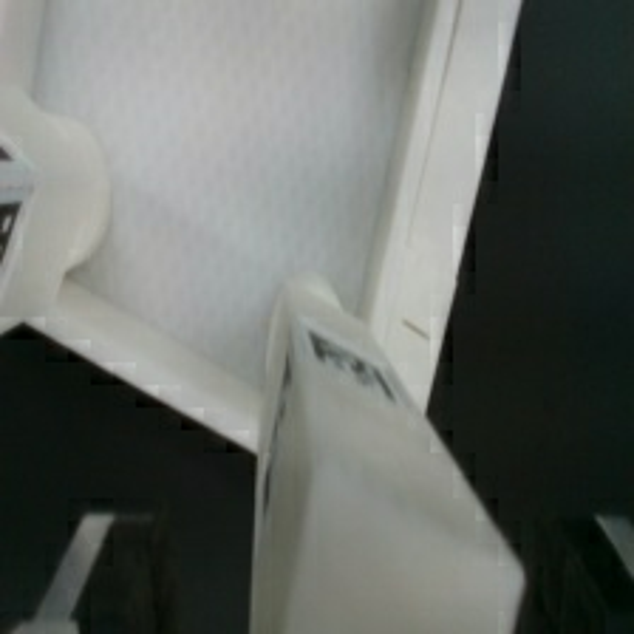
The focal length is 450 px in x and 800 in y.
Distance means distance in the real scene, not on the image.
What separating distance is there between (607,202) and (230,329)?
0.170 m

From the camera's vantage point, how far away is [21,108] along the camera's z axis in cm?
13.7

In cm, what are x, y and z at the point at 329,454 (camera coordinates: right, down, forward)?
(0.1, 1.1, 6.0)

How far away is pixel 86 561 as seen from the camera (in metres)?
0.074

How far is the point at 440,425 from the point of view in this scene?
20.4cm

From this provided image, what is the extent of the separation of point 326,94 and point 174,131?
0.062 metres

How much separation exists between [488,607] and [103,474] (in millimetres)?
177

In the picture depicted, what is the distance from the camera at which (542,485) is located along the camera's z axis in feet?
0.695

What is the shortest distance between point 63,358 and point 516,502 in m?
0.205

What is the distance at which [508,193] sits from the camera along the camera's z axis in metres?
0.197

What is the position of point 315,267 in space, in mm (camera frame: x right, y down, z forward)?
(-3, -11, 191)

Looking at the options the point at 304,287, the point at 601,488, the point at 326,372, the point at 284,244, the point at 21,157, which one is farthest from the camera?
the point at 601,488

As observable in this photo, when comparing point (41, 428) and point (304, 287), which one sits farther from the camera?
point (41, 428)

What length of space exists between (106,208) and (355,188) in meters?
0.099

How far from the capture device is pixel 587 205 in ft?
0.657

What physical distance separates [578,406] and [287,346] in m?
0.161

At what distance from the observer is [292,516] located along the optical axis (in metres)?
0.066

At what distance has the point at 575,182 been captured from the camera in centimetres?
19.9

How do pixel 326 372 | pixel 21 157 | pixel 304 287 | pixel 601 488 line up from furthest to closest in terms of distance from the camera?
1. pixel 601 488
2. pixel 304 287
3. pixel 21 157
4. pixel 326 372

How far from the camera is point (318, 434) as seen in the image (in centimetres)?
6.4

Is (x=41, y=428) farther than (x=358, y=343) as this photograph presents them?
Yes

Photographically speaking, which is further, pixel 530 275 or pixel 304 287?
pixel 530 275

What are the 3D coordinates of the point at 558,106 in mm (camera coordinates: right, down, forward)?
(103, -50, 195)
